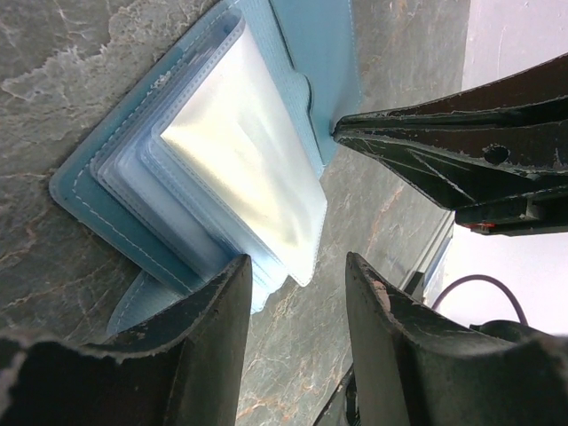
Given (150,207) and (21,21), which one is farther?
(150,207)

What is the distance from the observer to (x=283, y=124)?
0.495ft

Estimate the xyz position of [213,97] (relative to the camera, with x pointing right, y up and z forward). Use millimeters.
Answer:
(-21, 35, 118)

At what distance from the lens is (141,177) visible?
0.349ft

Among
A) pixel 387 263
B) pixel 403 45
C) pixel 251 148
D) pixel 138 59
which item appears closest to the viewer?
pixel 138 59

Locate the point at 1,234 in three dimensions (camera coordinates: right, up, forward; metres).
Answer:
(-0.066, -0.005, 0.092)

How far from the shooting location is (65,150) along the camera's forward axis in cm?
10.0

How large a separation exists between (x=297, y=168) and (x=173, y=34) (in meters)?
0.070

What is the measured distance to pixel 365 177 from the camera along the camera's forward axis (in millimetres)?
271

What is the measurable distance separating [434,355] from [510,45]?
1.845ft

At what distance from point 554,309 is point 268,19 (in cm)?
65.4

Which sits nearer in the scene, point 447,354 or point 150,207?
point 447,354

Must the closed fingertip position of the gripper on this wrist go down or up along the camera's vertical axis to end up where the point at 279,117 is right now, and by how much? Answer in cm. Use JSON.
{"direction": "up", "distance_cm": 5.6}

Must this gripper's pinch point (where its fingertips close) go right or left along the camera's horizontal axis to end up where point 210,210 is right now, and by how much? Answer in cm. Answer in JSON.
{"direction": "left", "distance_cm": 2.9}

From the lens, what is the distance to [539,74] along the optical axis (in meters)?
0.146

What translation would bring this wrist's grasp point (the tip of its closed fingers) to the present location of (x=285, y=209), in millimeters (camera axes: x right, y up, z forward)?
(-4, 21, 10)

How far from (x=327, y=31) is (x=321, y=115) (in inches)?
1.53

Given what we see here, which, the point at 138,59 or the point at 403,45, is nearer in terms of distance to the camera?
the point at 138,59

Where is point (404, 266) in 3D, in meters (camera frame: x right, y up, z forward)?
(0.129, -0.058, 0.406)

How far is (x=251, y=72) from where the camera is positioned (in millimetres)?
130

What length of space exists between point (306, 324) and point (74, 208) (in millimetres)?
165

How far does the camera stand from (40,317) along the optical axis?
0.336 feet

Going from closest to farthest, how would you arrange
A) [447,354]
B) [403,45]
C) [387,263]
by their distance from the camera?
[447,354], [403,45], [387,263]

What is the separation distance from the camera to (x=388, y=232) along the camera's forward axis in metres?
0.336

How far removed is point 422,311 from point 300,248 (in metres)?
0.088

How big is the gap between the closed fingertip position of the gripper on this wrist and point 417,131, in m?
0.084

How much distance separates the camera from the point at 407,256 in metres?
0.412
